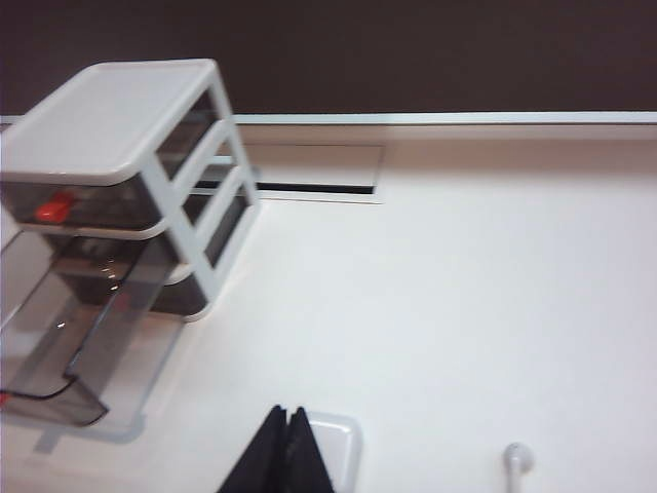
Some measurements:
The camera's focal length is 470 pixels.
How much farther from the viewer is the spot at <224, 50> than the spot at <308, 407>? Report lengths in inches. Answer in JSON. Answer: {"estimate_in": 8.0}
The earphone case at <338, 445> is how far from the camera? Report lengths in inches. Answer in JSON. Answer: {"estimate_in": 12.1}
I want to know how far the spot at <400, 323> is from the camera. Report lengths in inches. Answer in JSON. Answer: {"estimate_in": 14.7}
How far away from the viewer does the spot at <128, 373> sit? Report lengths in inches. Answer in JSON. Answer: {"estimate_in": 14.6}
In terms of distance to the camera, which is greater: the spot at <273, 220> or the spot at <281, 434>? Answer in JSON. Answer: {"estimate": "spot at <273, 220>"}
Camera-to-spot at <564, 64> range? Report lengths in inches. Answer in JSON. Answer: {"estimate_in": 18.7}
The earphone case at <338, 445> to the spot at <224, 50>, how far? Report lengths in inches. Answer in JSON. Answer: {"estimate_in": 17.3}
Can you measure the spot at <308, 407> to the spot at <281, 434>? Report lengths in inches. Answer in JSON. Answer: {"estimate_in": 10.0}
